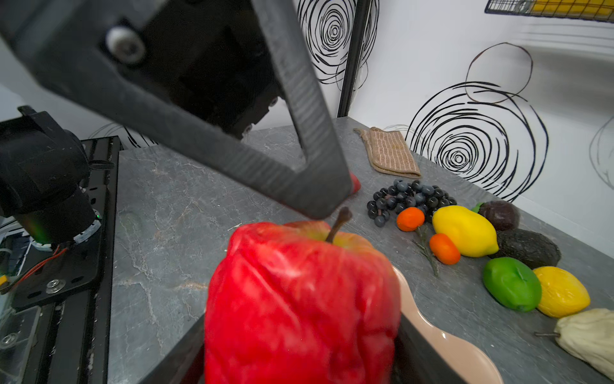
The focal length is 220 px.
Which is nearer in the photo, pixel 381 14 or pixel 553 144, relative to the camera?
pixel 553 144

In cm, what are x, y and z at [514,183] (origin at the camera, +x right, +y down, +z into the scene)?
(49.8, -1.5, 49.8)

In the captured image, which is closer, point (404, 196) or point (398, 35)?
point (404, 196)

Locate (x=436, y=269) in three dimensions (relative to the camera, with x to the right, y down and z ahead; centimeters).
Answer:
(20.4, 11.1, 31.9)

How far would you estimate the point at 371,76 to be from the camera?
76.7 cm

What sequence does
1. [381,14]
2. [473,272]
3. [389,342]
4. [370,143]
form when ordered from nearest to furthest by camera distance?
1. [389,342]
2. [473,272]
3. [370,143]
4. [381,14]

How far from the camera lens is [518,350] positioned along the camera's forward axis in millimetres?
247

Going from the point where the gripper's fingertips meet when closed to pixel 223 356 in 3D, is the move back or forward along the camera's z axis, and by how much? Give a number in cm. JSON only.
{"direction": "back", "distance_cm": 3.9}

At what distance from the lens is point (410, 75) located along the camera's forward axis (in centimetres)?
65.2

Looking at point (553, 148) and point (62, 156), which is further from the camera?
point (553, 148)

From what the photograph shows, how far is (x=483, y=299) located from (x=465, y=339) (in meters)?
0.074

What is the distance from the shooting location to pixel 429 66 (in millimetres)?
603

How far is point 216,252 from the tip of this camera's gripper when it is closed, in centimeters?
24.4

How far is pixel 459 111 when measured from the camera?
56.5 centimetres

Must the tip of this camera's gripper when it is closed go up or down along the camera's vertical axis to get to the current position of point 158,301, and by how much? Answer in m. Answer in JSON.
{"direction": "down", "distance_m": 0.070}

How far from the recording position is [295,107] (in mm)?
57

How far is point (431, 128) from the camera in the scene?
62.8 centimetres

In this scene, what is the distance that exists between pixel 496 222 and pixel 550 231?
0.171 m

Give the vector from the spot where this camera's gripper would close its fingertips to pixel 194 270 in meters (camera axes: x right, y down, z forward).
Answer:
(-0.139, 0.048, 0.189)

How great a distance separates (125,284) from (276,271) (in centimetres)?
30.2

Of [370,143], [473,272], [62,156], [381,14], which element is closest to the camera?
[62,156]

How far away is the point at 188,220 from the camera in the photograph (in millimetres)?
348

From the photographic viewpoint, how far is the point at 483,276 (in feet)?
1.004

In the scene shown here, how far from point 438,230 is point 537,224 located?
0.860 ft

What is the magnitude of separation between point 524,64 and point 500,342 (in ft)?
1.693

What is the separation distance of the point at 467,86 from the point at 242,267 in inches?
27.63

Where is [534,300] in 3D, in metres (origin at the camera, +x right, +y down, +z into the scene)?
(0.282, 0.124, 0.257)
